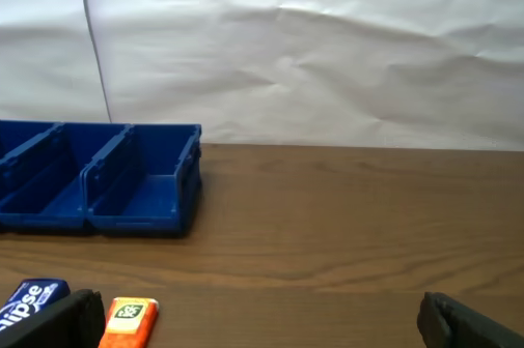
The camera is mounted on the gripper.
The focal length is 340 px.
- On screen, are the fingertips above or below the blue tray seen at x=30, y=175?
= below
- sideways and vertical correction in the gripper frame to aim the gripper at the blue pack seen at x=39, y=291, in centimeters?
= left by 19.3, then down by 13.8
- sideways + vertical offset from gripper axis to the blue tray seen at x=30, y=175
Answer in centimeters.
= left by 28.4, then down by 10.1
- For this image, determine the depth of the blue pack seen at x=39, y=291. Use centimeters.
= 28.5
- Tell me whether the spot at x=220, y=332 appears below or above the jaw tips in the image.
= below
